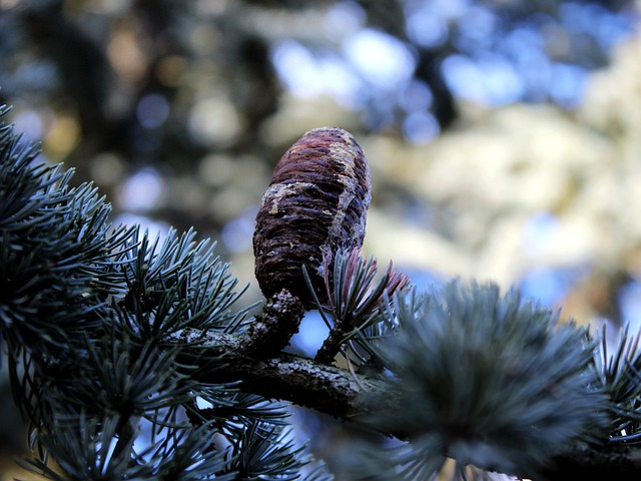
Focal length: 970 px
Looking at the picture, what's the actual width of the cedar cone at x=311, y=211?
I'd estimate 42mm.

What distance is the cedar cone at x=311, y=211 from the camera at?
Its depth is about 384mm.

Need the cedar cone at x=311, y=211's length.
I'd put the cedar cone at x=311, y=211 at 73mm.

